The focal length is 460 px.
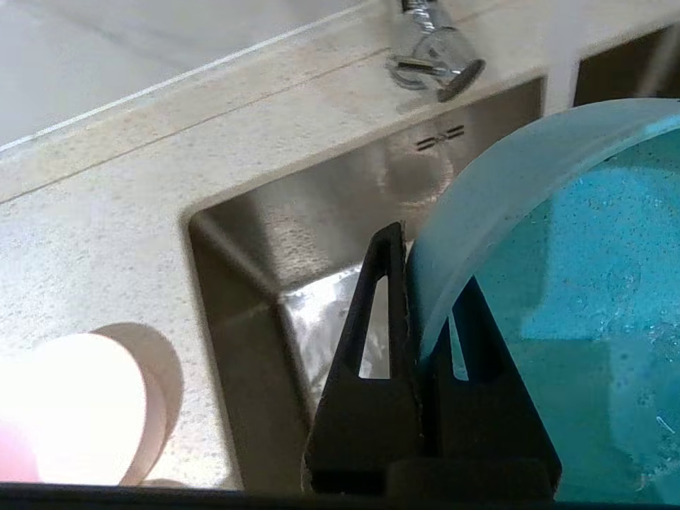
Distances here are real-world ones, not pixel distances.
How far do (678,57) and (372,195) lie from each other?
0.326 m

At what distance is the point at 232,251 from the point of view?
1.610 ft

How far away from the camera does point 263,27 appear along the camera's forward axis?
1.507 ft

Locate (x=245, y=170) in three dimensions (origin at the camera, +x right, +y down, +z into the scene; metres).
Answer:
(-0.089, -0.081, 0.448)

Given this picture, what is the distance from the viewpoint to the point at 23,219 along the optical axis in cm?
47.9

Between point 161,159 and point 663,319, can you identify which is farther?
point 161,159

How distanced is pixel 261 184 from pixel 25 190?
0.838 ft

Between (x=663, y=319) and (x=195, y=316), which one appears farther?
(x=195, y=316)

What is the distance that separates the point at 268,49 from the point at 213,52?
0.179 feet

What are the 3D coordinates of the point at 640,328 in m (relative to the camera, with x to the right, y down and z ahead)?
(0.116, 0.028, 0.171)

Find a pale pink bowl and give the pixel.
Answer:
[72, 411]

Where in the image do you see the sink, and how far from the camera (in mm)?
(305,213), 493 mm

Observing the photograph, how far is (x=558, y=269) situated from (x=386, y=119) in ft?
1.012

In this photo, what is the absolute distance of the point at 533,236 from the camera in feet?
0.514

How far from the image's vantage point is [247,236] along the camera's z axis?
492mm

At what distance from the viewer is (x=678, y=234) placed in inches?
6.08

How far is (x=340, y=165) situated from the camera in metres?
0.450

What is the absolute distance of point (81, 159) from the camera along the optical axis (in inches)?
19.27

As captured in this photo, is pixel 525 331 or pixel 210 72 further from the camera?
pixel 210 72
